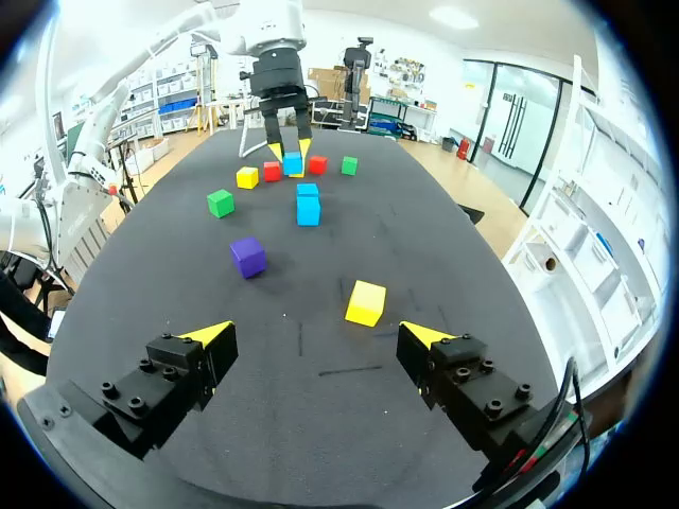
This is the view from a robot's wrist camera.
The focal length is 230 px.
Prompt: how about the spot at pixel (467, 165), is it farther than 2100 millimeters from the camera
Write 1 for yes and 0 for no.
Response: 1

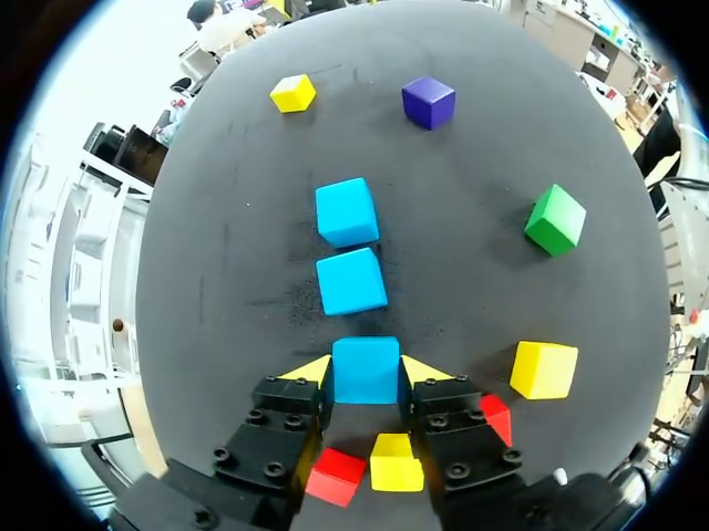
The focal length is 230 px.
Prompt: how about the spot at pixel (550, 280), is it farther than 200 millimeters from the camera
Write 1 for yes and 0 for no.
Response: 0

